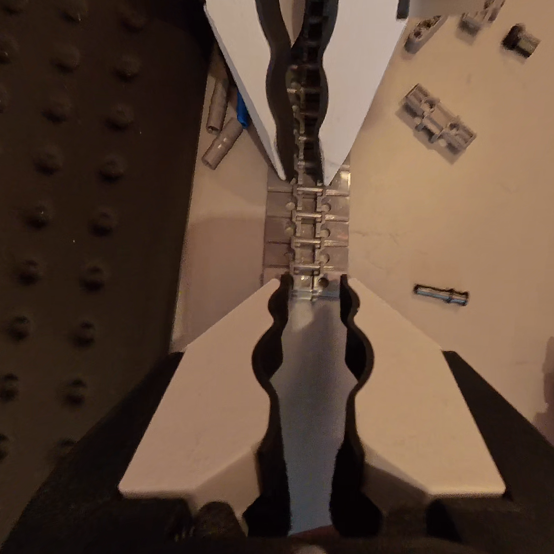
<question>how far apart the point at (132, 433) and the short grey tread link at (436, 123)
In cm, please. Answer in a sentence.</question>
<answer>The actual distance between the point at (132, 433) and the short grey tread link at (436, 123) is close to 18.1 cm.</answer>
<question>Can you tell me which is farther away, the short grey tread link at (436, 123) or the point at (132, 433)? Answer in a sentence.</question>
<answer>Between the short grey tread link at (436, 123) and the point at (132, 433), the more distant from the lens is the short grey tread link at (436, 123).</answer>
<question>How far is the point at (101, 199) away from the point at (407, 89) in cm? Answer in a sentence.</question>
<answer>The straight-line distance between the point at (101, 199) and the point at (407, 89) is 15.1 cm.</answer>
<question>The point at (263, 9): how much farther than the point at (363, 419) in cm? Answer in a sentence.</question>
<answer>With the point at (363, 419) set to zero depth, the point at (263, 9) sits at 5.9 cm.</answer>
